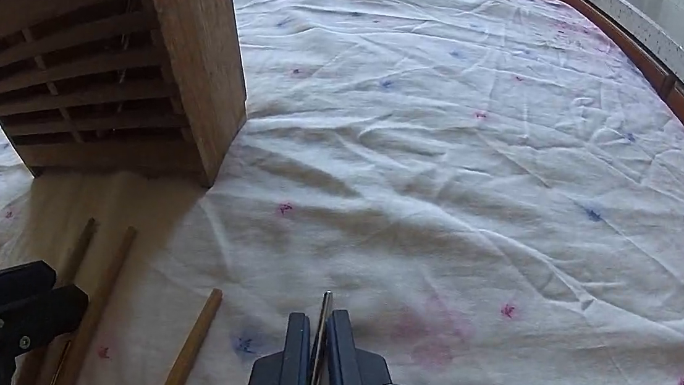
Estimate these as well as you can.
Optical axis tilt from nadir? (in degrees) 43
